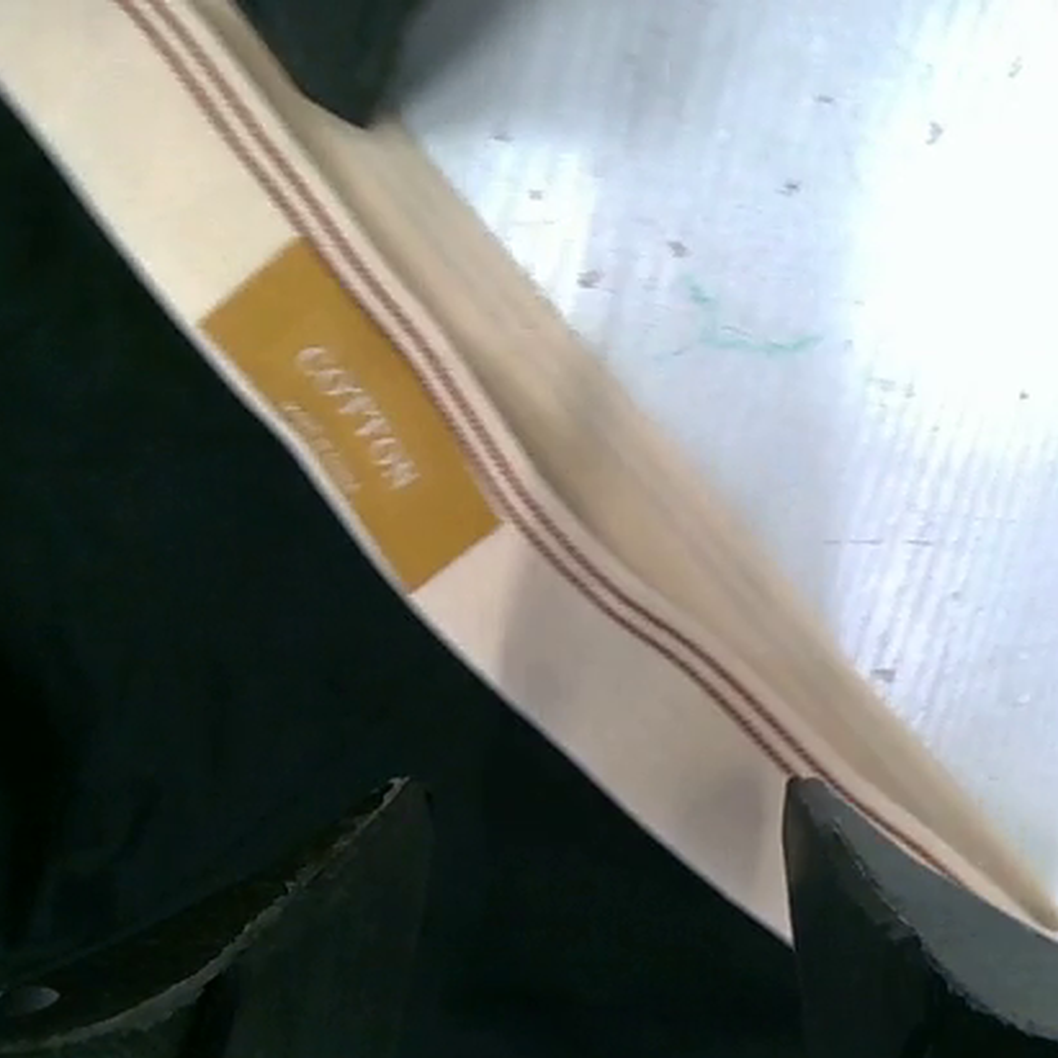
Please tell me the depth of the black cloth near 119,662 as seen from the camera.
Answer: 181 millimetres
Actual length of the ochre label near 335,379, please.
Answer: 54 millimetres
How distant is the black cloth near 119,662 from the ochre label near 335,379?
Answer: 69 millimetres
